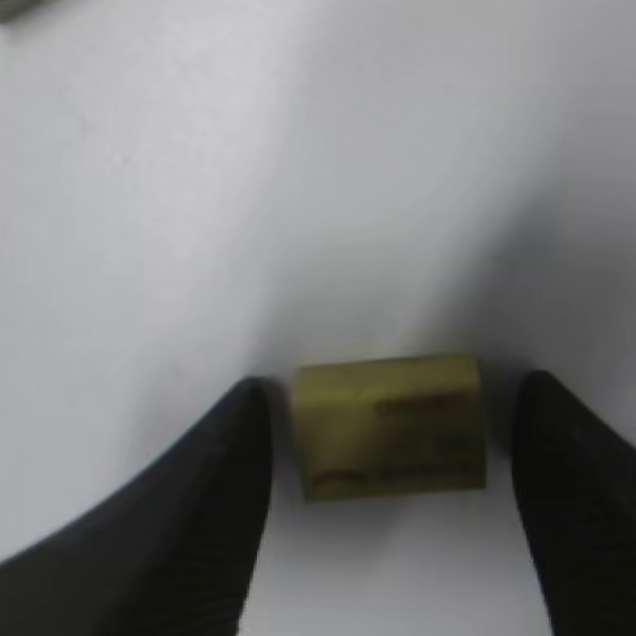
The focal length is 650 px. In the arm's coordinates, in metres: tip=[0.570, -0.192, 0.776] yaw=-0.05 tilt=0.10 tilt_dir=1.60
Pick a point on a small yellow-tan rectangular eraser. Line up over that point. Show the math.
Small yellow-tan rectangular eraser: pixel (391, 424)
Spot straight below the gripper: (393, 430)
Gap right in the image ≈ 0.000 m
Gap up in the image ≈ 0.009 m
Image right, in the arm's axes = (cos(yaw), sin(yaw)) = (cos(-0.05), sin(-0.05)) = (0.999, -0.050)
Image up, in the arm's axes = (-sin(yaw), cos(yaw)) = (0.050, 0.999)
Move = gap right · image right + gap up · image up = 0.000 · (0.999, -0.050) + 0.009 · (0.050, 0.999) = (0.000, 0.009) m
Goal = tip + move = (0.570, -0.192) + (0.000, 0.009) = (0.570, -0.183) m
Distance to move = √(0.000² + 0.009²) = 0.009 m
Lined up before moving (within 0.02 m)? 0.009 < 0.02, so yes
